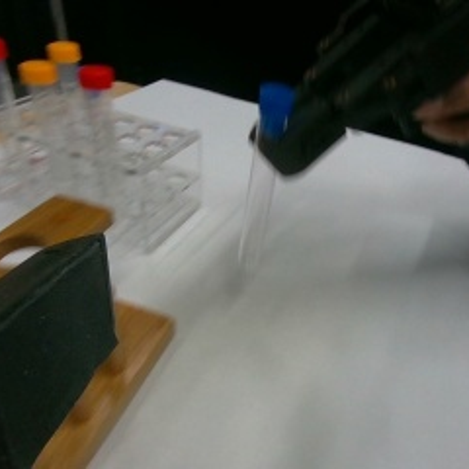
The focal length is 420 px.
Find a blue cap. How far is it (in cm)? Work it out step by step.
Position in the image: (274, 92)
Edge pixels: (276, 83), (276, 137)
Span in pixels = 137 - 83 = 54 px
Actual span ≈ 2.5 cm
Depth = focal length × actual span / span in pixels = 420 × 2.5 / 54 = 19.4 cm
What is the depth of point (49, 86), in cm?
29.0
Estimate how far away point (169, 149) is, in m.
0.314
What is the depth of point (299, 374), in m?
0.253
